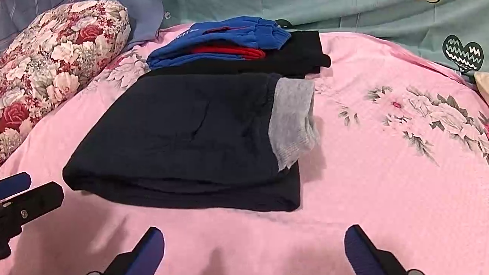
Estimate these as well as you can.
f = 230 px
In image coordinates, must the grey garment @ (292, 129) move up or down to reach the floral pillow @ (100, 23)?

up

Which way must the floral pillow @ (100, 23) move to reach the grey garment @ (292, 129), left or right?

right

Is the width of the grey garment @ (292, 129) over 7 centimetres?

nope

